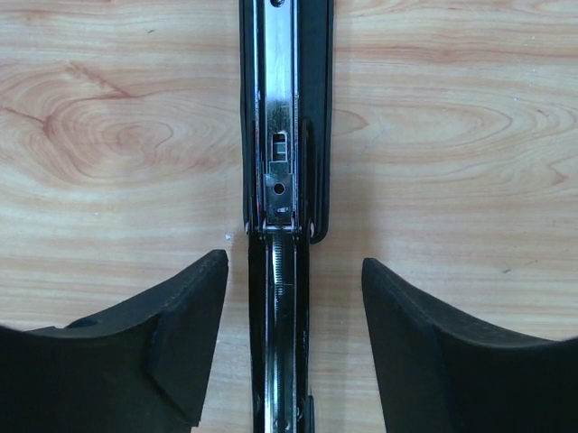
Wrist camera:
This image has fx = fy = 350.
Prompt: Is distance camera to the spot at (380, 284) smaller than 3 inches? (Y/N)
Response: N

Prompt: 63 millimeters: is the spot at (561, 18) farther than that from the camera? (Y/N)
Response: Y

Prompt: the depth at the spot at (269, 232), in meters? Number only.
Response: 0.140

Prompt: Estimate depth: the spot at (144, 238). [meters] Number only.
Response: 0.167

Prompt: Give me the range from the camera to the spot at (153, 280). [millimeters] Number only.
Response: 167

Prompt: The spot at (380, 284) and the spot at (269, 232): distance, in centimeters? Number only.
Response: 4.8

